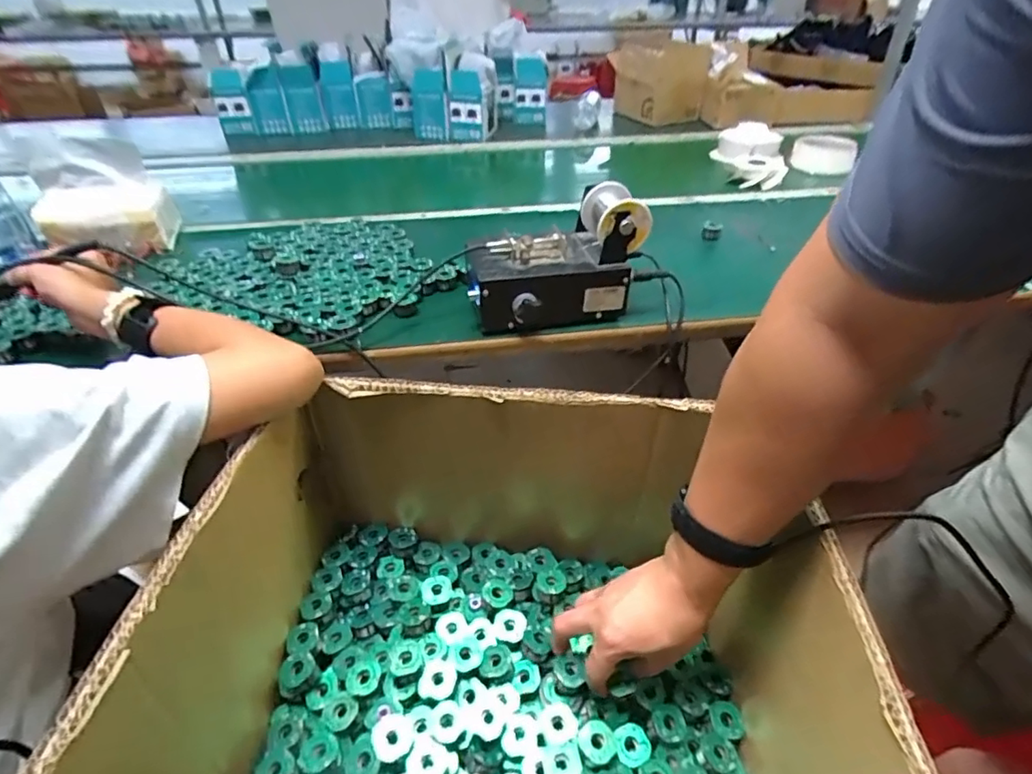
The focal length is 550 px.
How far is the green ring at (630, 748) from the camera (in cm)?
47.5
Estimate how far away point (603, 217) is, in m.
0.62
